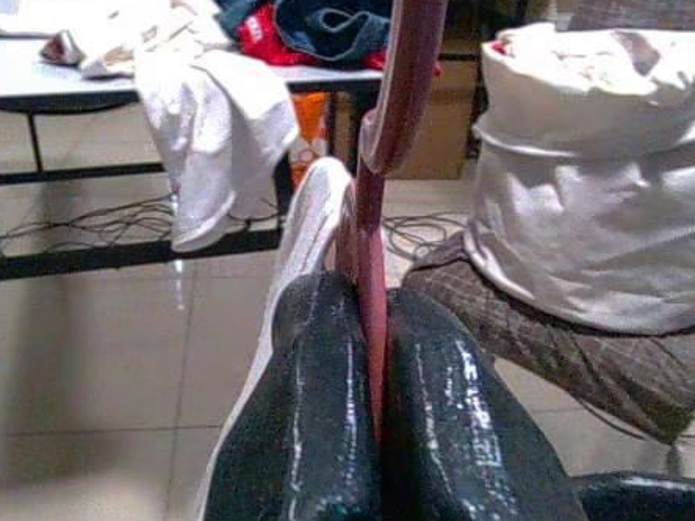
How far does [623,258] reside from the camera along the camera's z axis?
786 mm

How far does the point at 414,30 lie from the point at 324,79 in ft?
2.336

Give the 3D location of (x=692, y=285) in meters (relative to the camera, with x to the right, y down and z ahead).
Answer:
(0.422, 0.030, 0.802)

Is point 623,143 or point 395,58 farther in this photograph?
point 623,143

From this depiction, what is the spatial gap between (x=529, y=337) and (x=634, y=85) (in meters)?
0.331

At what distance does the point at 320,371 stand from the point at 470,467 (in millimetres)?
18

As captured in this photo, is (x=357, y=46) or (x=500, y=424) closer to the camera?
(x=500, y=424)

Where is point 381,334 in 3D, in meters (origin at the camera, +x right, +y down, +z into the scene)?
(0.004, 0.009, 0.079)

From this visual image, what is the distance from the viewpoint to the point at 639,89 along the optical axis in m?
0.707

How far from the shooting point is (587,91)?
0.730 m

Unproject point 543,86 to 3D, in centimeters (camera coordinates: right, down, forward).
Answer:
(23.3, -20.7, 76.6)

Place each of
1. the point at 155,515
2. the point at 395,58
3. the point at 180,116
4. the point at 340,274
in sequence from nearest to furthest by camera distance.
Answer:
1. the point at 395,58
2. the point at 340,274
3. the point at 180,116
4. the point at 155,515

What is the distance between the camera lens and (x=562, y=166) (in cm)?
78.4

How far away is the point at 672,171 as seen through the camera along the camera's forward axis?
2.446 ft

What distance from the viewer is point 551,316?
84.0 centimetres

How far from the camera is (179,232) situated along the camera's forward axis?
70.2 centimetres

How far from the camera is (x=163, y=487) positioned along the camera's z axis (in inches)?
40.39

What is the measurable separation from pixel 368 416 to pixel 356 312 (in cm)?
1.6

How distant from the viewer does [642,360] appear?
79.5 centimetres

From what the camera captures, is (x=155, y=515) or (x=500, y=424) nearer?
(x=500, y=424)

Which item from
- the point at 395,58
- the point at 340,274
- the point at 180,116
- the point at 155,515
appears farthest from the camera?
the point at 155,515

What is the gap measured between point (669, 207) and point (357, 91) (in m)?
0.389
